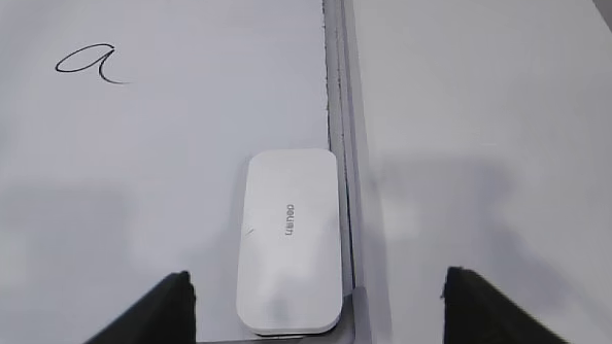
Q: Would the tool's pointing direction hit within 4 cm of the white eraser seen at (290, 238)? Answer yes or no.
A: no
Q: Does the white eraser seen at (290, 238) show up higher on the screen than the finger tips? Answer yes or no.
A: yes
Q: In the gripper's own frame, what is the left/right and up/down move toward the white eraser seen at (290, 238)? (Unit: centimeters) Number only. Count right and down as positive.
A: -1.4, 7.9
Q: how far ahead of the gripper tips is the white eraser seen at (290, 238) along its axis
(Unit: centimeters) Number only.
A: 17.3
